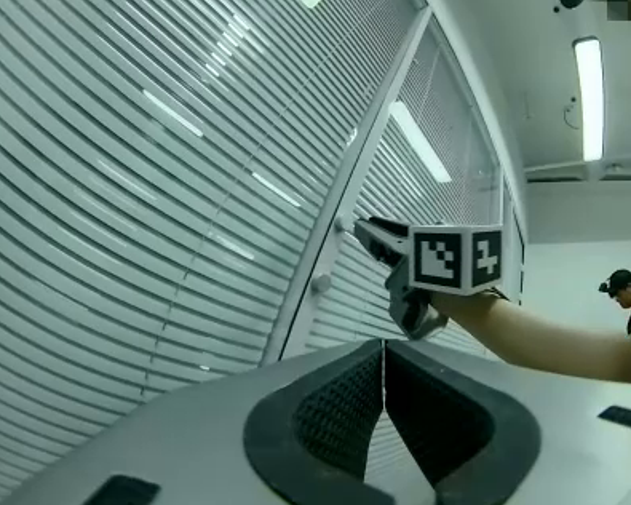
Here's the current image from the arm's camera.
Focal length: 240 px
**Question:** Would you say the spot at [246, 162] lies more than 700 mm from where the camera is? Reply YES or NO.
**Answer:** NO.

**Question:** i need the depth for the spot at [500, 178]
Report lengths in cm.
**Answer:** 127.0 cm.

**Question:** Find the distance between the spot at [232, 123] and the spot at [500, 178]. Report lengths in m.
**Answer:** Estimated: 1.693 m.

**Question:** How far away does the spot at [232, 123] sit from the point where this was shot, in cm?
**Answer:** Around 33.4 cm.

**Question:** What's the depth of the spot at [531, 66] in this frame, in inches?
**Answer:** The depth is 53.3 in.

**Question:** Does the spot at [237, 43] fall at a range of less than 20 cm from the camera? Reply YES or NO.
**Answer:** NO.

